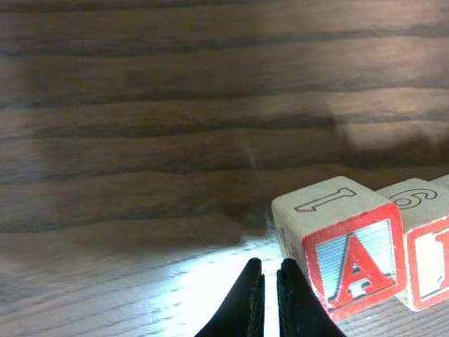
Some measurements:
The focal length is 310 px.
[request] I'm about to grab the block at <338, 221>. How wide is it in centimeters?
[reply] Roughly 3.1 centimeters
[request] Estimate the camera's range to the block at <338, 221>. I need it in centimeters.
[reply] Roughly 8.2 centimeters
